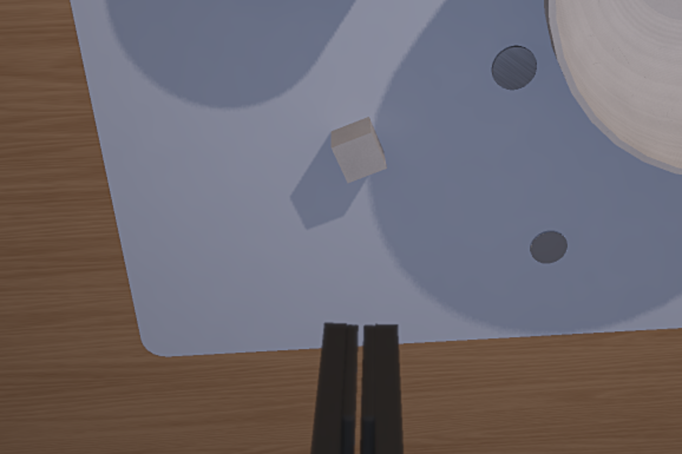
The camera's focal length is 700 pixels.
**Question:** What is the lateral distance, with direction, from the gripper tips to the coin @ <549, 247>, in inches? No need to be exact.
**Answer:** 4 inches right

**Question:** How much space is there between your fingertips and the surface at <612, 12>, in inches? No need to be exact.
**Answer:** 11 inches

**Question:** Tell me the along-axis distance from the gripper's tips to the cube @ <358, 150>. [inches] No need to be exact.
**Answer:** 9 inches

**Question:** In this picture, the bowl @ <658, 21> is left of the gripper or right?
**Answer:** right

